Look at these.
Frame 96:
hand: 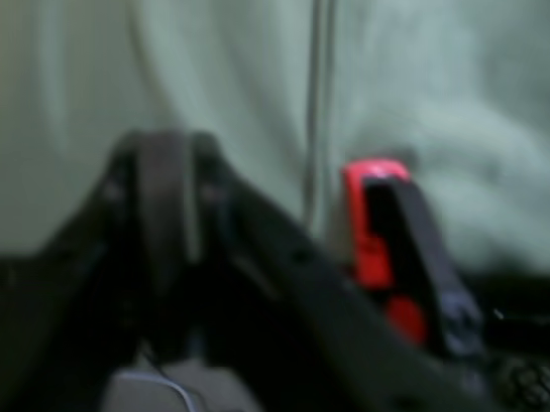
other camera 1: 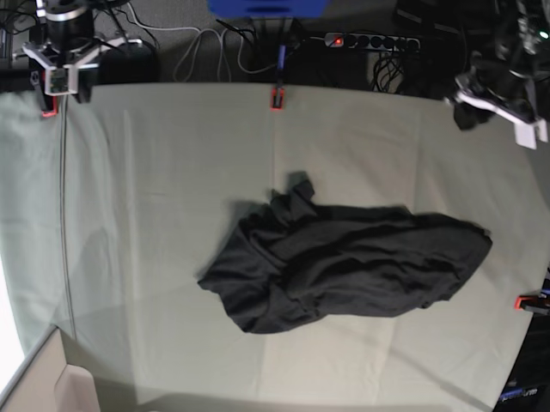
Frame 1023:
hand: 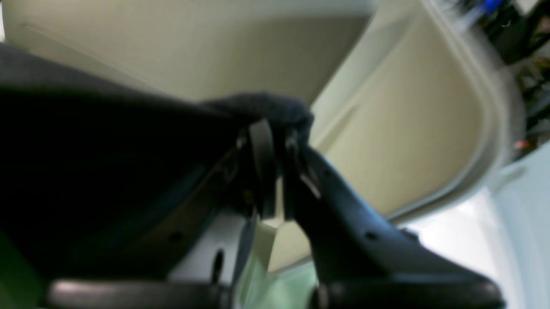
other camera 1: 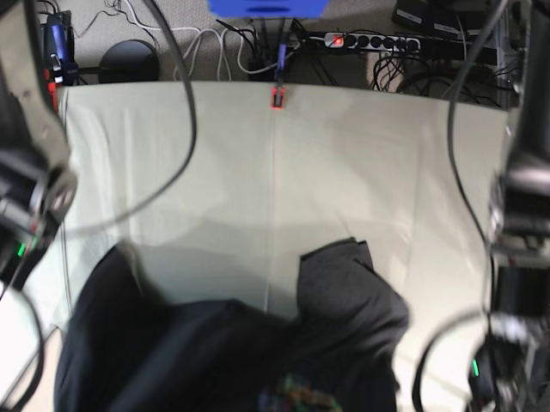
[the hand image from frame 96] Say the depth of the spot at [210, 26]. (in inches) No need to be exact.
Estimated at 10 in.
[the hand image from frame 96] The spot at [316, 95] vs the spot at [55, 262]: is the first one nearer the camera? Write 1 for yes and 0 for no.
0
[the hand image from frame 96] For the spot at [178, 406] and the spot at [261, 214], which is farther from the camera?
The spot at [178, 406], I'd say.
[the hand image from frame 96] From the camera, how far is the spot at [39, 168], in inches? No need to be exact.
Around 8 in.
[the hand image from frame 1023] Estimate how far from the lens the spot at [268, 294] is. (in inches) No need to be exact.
Estimated at 19 in.
